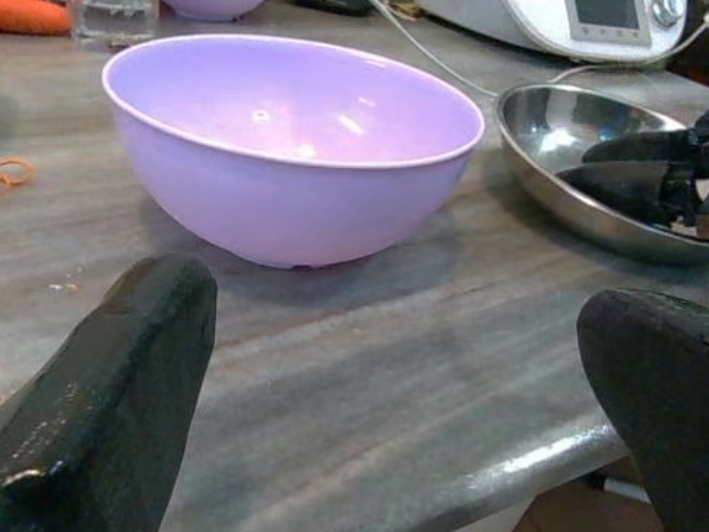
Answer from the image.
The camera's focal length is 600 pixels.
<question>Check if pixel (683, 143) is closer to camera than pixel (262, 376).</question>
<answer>No.</answer>
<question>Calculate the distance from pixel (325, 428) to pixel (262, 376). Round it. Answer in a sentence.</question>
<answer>distance from pixel (325, 428) to pixel (262, 376) is roughly 1 in</answer>
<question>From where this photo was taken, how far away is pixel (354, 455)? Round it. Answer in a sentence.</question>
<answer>The camera is separated from pixel (354, 455) by 7 in.</answer>
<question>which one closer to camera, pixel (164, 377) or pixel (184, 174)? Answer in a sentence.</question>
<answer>When pixel (164, 377) and pixel (184, 174) are compared by distance to the camera, the closer is pixel (164, 377).</answer>
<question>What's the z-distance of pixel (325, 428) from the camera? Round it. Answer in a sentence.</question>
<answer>The camera depth at pixel (325, 428) is 7 in.</answer>
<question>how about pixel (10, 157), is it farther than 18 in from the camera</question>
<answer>No.</answer>
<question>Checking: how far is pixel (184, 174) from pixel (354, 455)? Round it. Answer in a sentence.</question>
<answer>Taking depth into account, pixel (184, 174) and pixel (354, 455) are 4 in apart.</answer>
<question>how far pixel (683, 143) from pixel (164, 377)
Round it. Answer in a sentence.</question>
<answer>The direct distance between pixel (683, 143) and pixel (164, 377) works out to 11 in.</answer>
